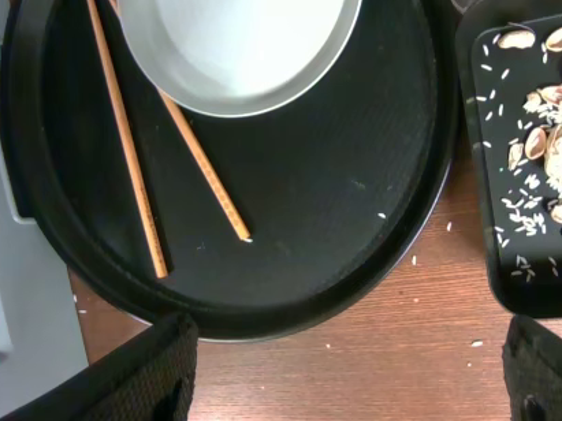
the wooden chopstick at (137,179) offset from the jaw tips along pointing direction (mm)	245
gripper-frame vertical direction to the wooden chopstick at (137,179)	down
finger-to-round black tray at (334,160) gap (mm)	225
